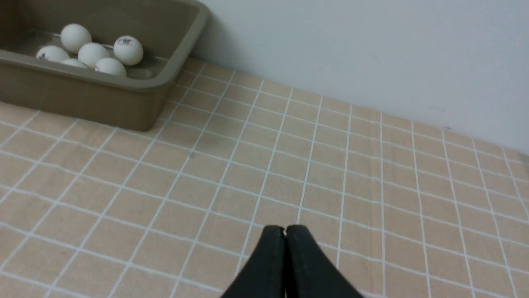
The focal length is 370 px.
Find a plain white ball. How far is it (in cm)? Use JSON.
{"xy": [92, 52], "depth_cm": 49.4}
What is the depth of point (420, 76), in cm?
53.9
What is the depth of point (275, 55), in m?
0.568
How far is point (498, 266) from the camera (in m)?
0.417
